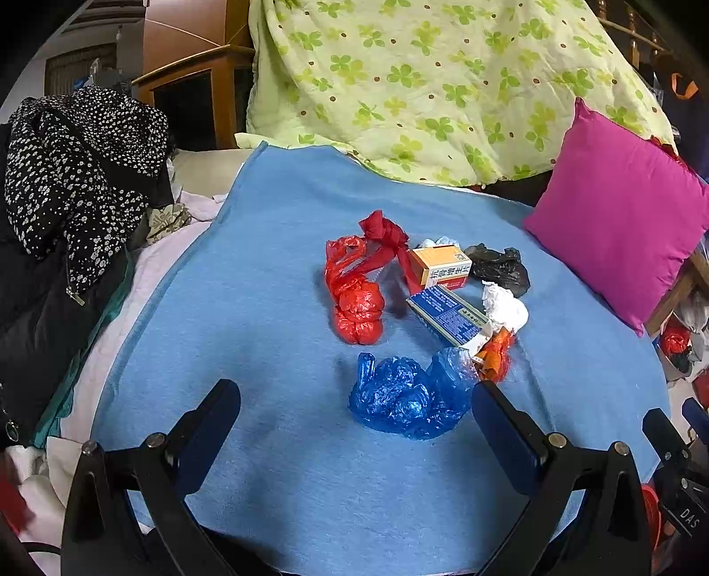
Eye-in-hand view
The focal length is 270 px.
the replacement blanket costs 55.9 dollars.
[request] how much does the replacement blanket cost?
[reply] it costs 55.9 dollars.
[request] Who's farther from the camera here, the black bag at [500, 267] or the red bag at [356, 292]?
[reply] The black bag.
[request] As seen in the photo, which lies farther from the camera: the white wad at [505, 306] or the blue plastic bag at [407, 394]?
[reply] The white wad.
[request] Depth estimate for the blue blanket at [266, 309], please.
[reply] 32.9 centimetres.
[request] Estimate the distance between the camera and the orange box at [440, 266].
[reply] 33.1 centimetres.
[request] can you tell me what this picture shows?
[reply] it shows a blue blanket with crumpled plastic bags and small boxes on it, with a pillow, some clothes and a leafy-patterned cloth around it, and dark gripper arms at the bottom.
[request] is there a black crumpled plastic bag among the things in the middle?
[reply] yes, there's a crumpled black plastic bag there.
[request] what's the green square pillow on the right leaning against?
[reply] the square pillow on the right is actually bright pink, not green, and it seems to lean on something at the edge of the blue surface.
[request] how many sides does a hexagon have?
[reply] a hexagon has six sides.
